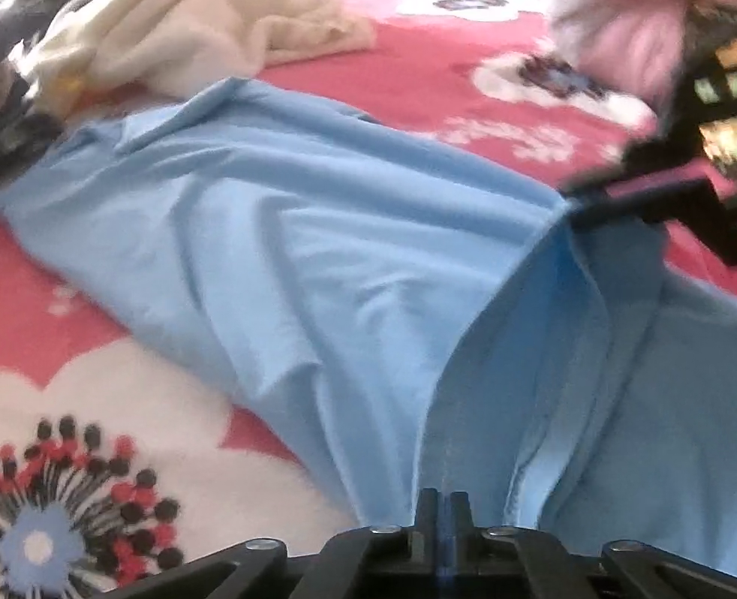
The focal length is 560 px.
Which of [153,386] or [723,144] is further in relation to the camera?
[723,144]

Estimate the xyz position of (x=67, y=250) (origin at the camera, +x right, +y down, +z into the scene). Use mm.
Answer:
(-179, -34, 299)

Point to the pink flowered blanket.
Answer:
(67, 404)

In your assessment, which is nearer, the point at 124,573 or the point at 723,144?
the point at 124,573

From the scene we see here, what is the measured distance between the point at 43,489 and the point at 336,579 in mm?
177

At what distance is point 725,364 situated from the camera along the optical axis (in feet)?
0.68

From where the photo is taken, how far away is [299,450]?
0.19 metres

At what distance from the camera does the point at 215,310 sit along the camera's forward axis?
0.786 ft

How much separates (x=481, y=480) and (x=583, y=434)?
43 millimetres

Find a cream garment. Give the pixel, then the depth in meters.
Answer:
(232, 14), 0.532 meters

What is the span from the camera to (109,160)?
14.47 inches

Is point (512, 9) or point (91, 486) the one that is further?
point (512, 9)

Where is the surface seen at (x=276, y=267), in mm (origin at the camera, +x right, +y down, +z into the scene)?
(-42, -15, 255)

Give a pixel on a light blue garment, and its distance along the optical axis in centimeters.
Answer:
(307,254), 26.6 centimeters

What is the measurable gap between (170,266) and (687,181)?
0.763 ft

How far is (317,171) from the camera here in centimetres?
31.4

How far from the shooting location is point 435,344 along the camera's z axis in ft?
0.72

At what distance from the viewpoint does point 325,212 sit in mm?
292

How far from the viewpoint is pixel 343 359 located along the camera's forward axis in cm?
21.7

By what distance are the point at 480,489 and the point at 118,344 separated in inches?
7.13
